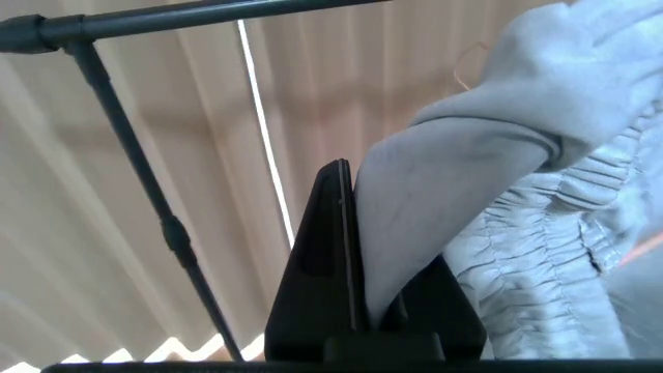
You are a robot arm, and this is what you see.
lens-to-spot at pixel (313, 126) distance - 24.7 inches
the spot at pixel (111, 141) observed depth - 24.0 inches
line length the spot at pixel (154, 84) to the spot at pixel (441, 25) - 19.8 inches
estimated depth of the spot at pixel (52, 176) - 24.7 inches
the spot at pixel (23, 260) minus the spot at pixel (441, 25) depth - 6.9 inches
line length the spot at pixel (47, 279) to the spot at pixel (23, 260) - 2.8 inches
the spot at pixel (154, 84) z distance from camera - 22.3 inches
